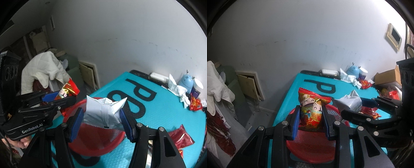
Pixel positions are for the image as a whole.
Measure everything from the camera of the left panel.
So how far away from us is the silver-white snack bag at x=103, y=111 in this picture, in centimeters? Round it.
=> 10 centimeters
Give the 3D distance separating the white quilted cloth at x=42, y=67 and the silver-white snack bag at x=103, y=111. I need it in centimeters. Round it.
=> 62 centimeters
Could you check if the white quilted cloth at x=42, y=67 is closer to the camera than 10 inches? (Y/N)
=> N
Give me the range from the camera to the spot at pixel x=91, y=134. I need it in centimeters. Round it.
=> 22 centimeters
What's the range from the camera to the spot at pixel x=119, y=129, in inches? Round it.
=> 4 inches
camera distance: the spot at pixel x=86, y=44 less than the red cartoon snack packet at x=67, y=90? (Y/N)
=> N
